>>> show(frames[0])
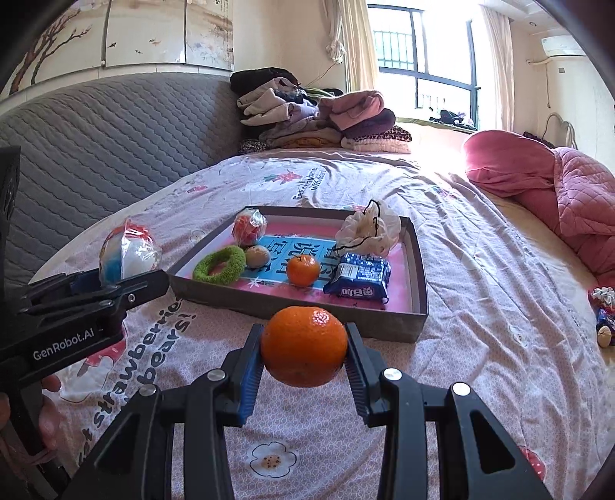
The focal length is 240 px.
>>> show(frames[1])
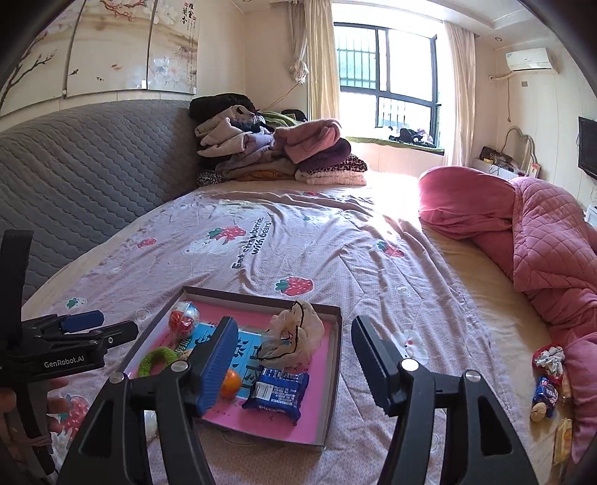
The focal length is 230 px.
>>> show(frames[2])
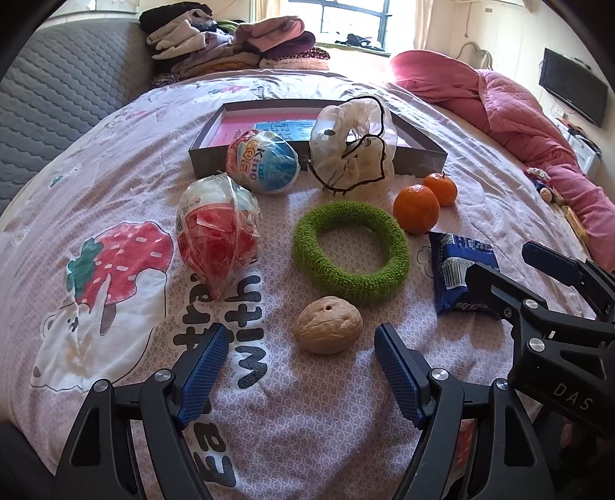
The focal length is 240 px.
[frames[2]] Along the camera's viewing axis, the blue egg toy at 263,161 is 168 mm out.
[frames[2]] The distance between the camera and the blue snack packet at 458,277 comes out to 132 mm.
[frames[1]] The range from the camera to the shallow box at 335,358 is 299 mm.
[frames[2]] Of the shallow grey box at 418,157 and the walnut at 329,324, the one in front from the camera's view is the walnut.
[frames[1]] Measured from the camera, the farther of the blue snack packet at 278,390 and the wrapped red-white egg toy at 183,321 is the wrapped red-white egg toy.
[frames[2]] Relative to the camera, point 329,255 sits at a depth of 160 mm.
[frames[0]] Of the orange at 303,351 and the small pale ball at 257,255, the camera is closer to the orange.
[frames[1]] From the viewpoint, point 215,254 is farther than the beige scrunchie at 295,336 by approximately 248 mm.
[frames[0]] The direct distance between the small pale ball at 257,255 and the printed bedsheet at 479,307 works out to 285 mm.
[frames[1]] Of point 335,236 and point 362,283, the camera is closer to point 362,283.
